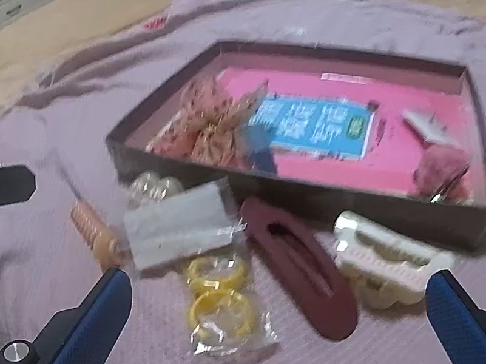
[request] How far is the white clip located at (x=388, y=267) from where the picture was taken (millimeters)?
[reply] 203 mm.
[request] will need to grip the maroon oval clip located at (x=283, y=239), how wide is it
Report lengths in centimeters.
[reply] 3.4 cm
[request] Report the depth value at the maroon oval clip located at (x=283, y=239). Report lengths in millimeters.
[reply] About 236 mm from the camera.
